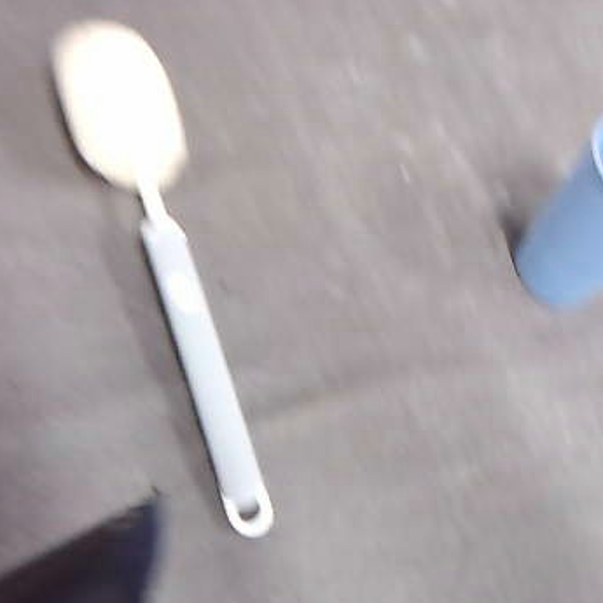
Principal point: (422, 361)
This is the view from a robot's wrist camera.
Starting at the gripper's fingertips, how far do you go along each camera axis (x right, y up, z backward) to get to the handle? Answer in inches as x, y, z.

[-3.1, -1.6, -9.1]

Express the cup's location in a fingertip-centered frame whose axes match the camera (x right, y up, z backward). Units: inches.

[4.0, 4.0, -12.5]

